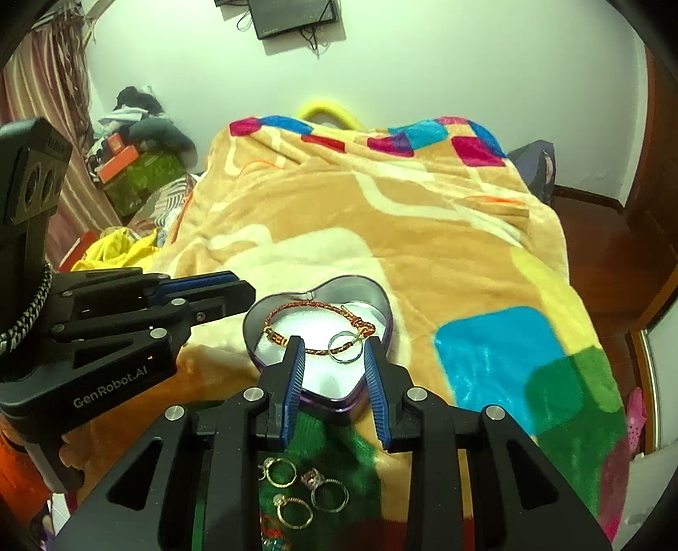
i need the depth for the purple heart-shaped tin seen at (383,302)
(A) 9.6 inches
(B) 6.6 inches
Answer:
(B)
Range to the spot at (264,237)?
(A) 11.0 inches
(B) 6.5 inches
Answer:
(A)
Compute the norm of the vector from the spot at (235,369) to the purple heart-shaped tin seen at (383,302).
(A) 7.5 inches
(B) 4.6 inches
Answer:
(B)
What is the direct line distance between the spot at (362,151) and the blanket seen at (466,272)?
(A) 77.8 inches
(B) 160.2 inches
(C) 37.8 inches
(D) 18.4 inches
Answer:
(D)
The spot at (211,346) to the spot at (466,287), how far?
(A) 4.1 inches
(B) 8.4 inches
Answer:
(B)
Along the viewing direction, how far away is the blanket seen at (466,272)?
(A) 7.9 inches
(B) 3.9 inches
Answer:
(A)
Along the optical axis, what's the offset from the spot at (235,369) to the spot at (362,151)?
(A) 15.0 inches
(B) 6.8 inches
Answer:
(A)
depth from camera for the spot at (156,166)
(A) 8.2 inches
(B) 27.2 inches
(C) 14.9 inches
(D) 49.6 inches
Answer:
(D)
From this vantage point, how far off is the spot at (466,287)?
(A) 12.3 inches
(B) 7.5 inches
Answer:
(B)
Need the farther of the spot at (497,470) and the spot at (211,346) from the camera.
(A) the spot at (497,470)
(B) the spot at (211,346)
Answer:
(B)
